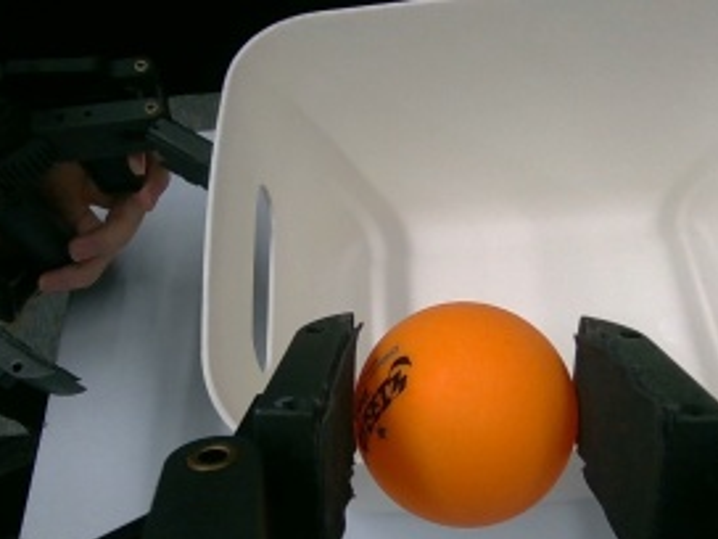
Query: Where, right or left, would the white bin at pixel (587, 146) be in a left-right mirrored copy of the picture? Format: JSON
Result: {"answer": "left"}
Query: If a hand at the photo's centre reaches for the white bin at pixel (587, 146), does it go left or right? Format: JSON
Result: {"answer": "right"}
